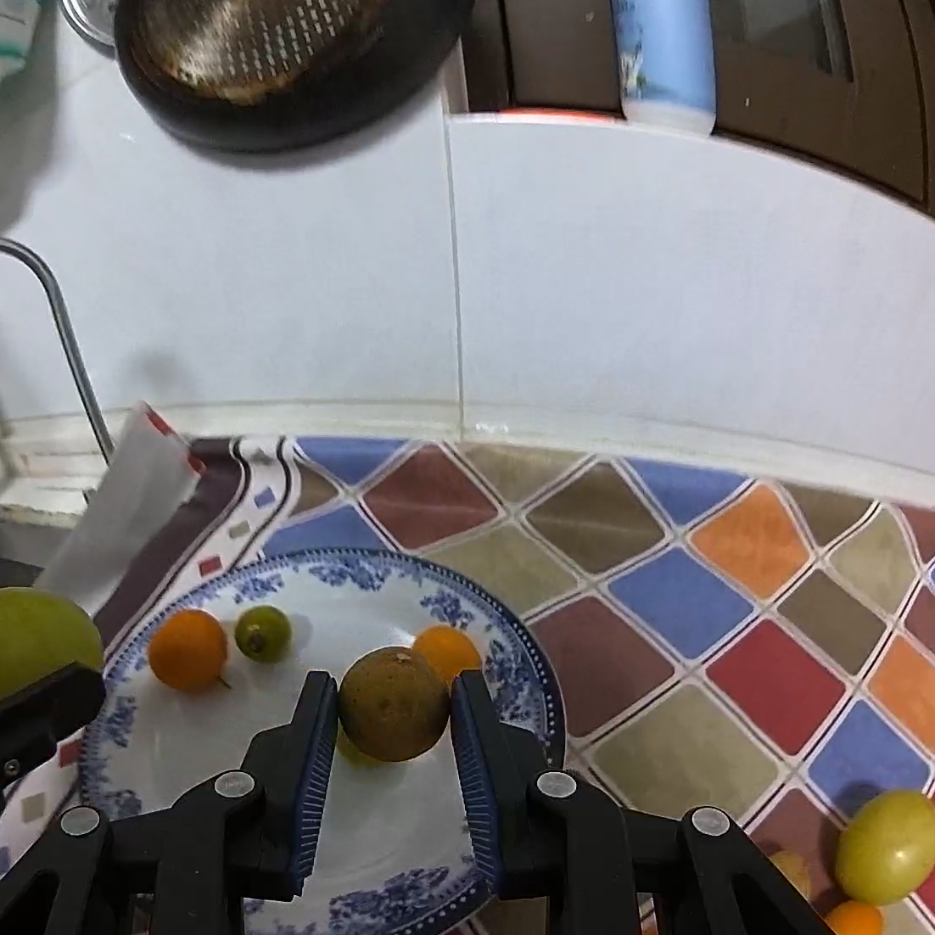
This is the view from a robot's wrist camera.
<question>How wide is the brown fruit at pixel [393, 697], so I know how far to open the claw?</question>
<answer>Around 25 millimetres</answer>
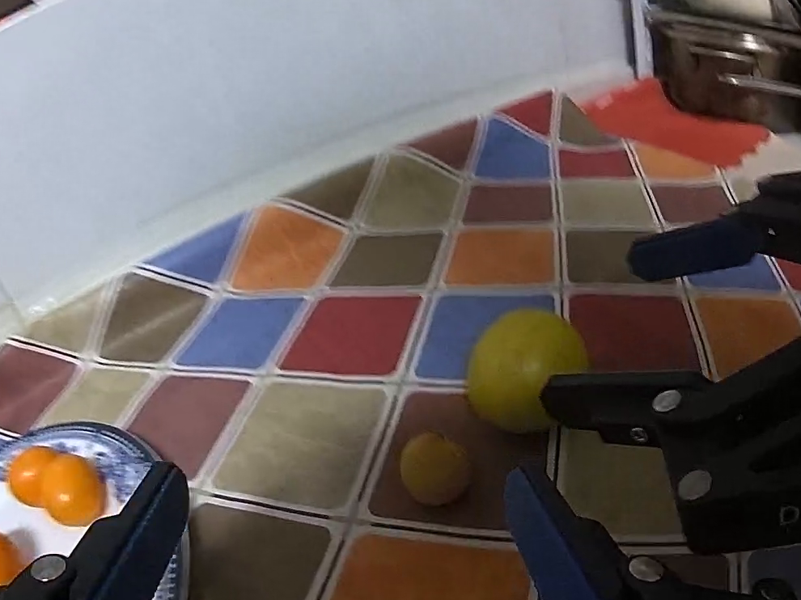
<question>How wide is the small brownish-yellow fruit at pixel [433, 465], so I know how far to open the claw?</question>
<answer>Around 26 millimetres</answer>
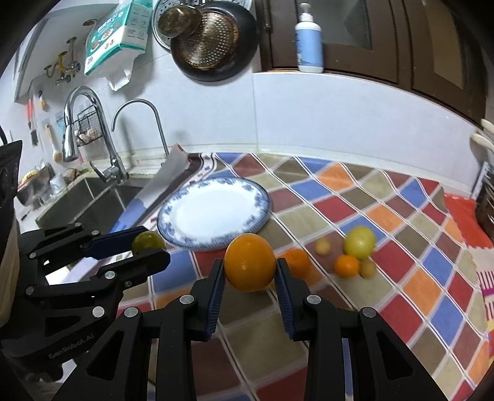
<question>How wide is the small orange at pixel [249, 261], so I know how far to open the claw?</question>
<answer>Around 31 millimetres</answer>
